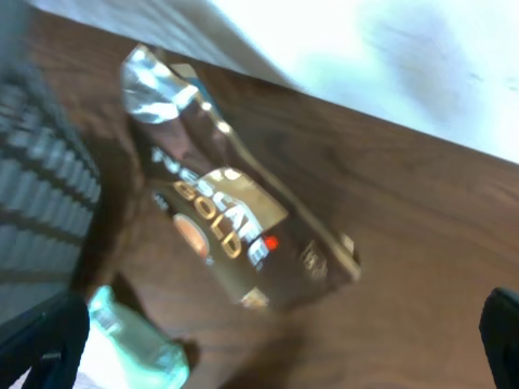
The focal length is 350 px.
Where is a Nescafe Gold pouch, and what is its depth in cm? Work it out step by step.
Position in the image: (279, 259)
Edges: (123, 89), (315, 295)
Size in the image = √((315 − 123)² + (295 − 89)²) = 282 px
Real size ≈ 19.9 cm
Depth = focal length × real size ÷ size in the image = 350 × 19.9 ÷ 282 = 24.7 cm
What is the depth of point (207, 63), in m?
0.474
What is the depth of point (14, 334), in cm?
6.8
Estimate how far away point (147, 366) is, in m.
0.338
